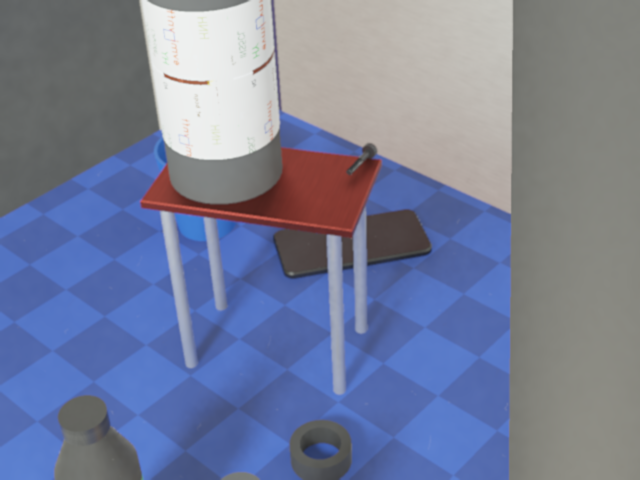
Is the bolt at (x=368, y=153) less than 370 mm away from where the picture was taken? Reply YES or NO. -> NO
Is the phone at (x=382, y=244) less than 2000 mm away from where the picture was taken? Reply YES or NO. -> YES
Is pixel (x=312, y=430) less than 500 mm away from where the picture was taken? Reply YES or NO. -> NO
Is pixel (x=294, y=257) less than 2000 mm away from where the picture was taken? Reply YES or NO. -> YES
Is pixel (x=76, y=19) less than 2000 mm away from where the picture was taken? Reply YES or NO. -> YES
